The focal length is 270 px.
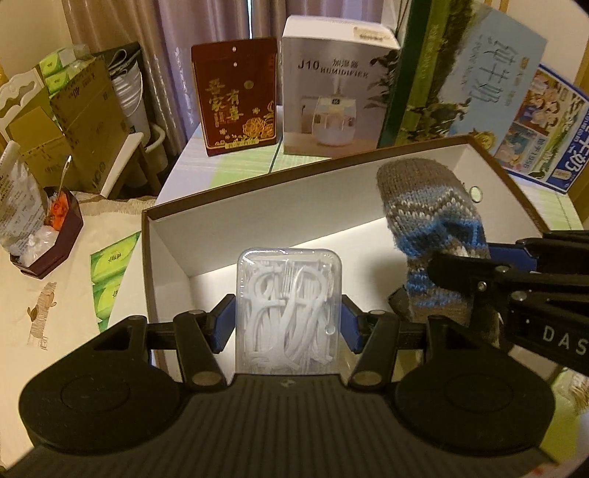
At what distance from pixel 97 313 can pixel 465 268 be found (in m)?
0.570

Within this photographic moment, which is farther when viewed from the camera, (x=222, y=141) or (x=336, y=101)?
(x=222, y=141)

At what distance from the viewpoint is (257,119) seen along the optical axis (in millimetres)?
353

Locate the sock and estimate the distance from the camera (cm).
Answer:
(429, 228), 12.8 cm

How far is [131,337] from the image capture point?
0.075 meters

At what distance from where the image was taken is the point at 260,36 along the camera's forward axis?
92.6cm

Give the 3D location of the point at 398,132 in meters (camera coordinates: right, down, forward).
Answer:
(0.150, -0.137, 0.332)

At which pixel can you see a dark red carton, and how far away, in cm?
[235,110], 33.2 cm

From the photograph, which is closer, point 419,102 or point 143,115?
point 419,102

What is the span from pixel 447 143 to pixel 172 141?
1.450 metres

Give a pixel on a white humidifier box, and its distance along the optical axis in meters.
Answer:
[335,92], 0.296 meters

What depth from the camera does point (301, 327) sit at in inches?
5.04

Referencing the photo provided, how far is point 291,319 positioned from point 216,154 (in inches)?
12.49

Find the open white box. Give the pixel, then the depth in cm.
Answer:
(257, 205), 22.3 cm

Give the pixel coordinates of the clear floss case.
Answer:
(289, 309)

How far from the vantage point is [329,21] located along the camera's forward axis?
0.858ft

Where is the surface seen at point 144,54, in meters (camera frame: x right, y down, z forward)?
(-0.674, -0.844, 0.955)

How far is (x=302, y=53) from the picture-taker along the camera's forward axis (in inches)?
10.11

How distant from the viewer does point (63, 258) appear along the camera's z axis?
587 millimetres

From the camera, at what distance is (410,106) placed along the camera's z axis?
0.967 ft

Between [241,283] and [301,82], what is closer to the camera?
[241,283]

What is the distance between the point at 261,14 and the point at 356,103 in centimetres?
93.1
